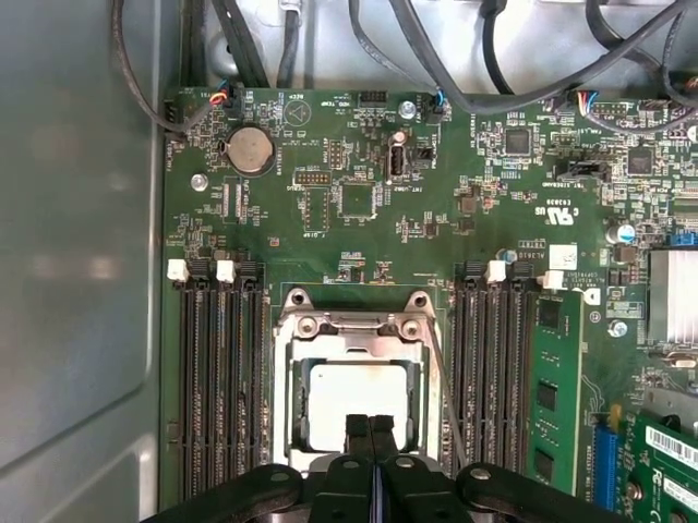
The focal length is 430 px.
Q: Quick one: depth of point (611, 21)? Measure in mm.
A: ~214 mm.
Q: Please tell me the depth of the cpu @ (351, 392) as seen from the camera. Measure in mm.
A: ~190 mm.
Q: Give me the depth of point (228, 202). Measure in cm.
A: ~19.8 cm.
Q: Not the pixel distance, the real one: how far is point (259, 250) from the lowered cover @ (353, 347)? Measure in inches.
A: ~2.4 in.
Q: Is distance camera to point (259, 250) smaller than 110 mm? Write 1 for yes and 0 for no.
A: 0
